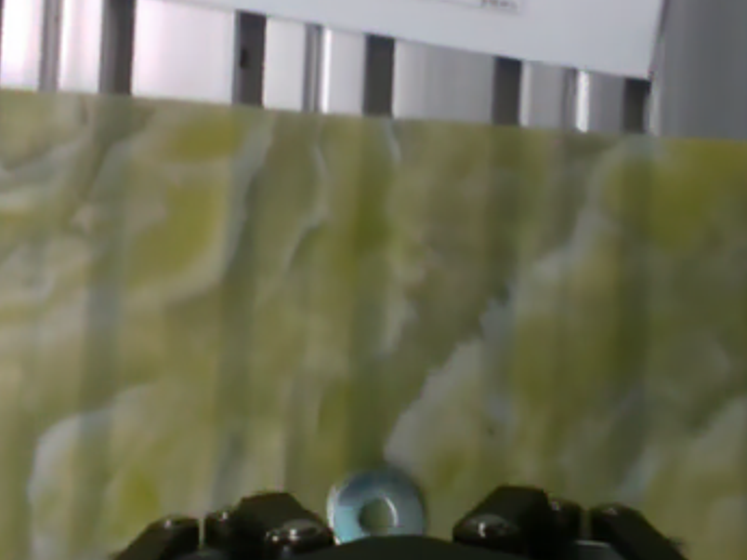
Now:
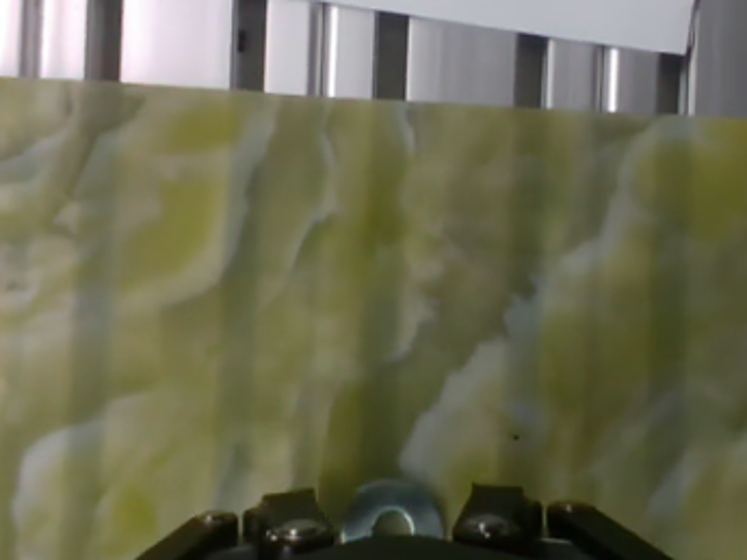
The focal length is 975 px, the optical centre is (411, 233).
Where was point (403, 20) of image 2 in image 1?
[390, 43]
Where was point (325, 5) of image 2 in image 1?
[320, 28]
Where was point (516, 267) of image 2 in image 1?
[492, 272]
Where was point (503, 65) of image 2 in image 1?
[481, 86]
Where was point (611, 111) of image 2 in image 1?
[581, 130]
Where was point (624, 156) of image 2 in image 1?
[592, 172]
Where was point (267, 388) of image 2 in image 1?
[261, 379]
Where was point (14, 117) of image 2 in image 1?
[34, 126]
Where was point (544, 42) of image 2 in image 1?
[519, 65]
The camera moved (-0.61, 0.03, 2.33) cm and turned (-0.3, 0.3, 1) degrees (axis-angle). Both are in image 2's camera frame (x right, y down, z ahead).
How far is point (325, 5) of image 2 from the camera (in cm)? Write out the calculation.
In image 1: (320, 28)
Lens distortion: small
With the camera's turn undone = (320, 28) rotated by (0.3, -0.3, -1) degrees = (311, 24)
Disparity in y = 24 - 5 = 19 px
Pixels from centre = 24 - 233 = -209 px
Depth = (focal length * move down - pixels from centre * move ahead) / disparity = (975 * 0.03 - (-209) * 2.33) / 19 = (29.25 - (-486.97)) / 19 = 516.22 / 19 = 27.2 cm
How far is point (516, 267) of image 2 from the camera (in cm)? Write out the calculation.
In image 1: (492, 272)
Lens distortion: small
With the camera's turn undone = (492, 272) rotated by (0.3, -0.3, -1) degrees = (487, 265)
Disparity in x = 487 - 516 = -29 px
Pixels from centre = 487 - 411 = 76 px
Depth = (focal length * move right - pixels from centre * move ahead) / disparity = (975 * (-0.61) - 76 * 2.33) / (-29) = (-594.75 - 177.08) / (-29) = -771.83 / (-29) = 26.6 cm
